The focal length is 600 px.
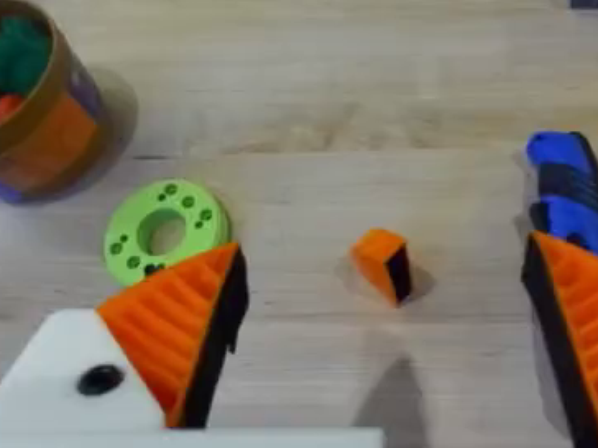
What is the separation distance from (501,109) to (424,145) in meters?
0.069

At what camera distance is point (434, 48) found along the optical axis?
1.628ft

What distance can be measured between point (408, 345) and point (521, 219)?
0.123 metres

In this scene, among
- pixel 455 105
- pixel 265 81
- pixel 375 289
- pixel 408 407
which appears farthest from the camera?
pixel 265 81

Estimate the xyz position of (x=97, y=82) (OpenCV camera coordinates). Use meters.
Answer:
(-0.177, -0.127, 0.559)

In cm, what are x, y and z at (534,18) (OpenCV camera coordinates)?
(20.1, -17.6, 48.7)

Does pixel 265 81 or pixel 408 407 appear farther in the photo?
pixel 265 81

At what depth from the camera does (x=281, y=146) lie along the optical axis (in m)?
0.490

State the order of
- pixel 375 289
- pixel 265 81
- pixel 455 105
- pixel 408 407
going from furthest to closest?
pixel 265 81 > pixel 455 105 > pixel 375 289 > pixel 408 407

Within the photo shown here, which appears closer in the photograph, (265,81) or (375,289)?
(375,289)

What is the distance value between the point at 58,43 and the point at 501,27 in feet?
1.138

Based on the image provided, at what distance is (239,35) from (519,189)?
287 millimetres

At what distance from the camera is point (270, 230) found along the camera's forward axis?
18.18 inches

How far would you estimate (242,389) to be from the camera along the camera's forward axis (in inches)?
16.47

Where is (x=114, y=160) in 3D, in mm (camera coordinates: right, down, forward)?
(-151, -54, 520)

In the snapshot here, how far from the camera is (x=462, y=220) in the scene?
43.0 cm

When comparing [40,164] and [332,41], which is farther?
[332,41]

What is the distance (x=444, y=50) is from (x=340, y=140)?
12.1 centimetres

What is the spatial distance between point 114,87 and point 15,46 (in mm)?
102

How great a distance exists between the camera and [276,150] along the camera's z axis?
49.0cm

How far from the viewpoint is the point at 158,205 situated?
46.9cm

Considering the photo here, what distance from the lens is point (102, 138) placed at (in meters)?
0.518

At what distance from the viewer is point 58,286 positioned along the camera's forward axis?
0.483m
